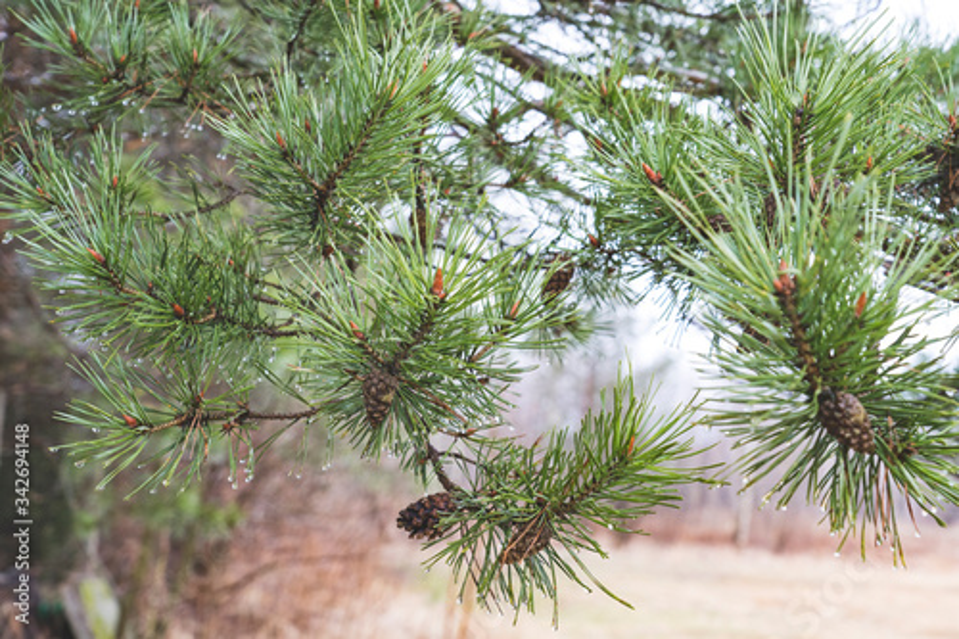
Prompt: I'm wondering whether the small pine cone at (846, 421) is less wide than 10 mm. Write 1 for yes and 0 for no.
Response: 0

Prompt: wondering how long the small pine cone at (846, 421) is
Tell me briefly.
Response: close to 39 mm

